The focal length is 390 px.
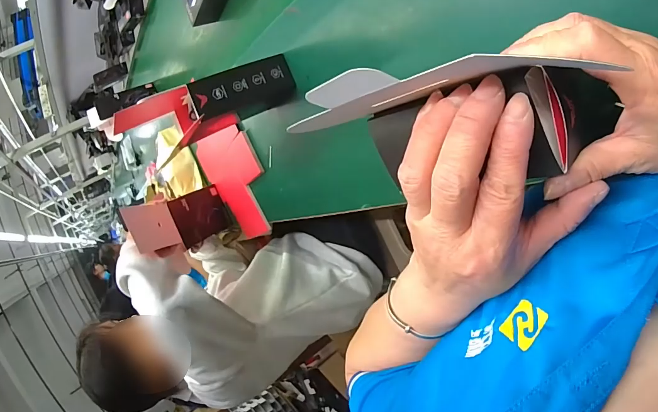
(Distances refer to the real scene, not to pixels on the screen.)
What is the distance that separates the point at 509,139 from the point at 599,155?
0.183ft

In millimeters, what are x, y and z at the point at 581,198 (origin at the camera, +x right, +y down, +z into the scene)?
(120, -2, 156)

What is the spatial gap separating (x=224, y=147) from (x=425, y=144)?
69.2cm

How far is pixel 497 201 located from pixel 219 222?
32.68 inches

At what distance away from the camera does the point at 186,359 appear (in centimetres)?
55.5

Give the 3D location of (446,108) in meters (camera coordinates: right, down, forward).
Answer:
(0.048, -0.041, 0.152)

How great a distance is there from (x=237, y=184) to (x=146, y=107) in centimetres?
38.9

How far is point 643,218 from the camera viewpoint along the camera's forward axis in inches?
6.14

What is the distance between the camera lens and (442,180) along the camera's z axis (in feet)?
0.492

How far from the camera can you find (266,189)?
74.8cm

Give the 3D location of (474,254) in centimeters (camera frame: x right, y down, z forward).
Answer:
(6.4, 2.2, 16.3)

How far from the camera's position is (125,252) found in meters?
0.618

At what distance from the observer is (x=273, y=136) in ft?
2.118

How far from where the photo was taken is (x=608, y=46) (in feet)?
0.372

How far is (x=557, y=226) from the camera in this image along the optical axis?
16.7 centimetres

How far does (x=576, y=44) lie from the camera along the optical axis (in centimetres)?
12.0
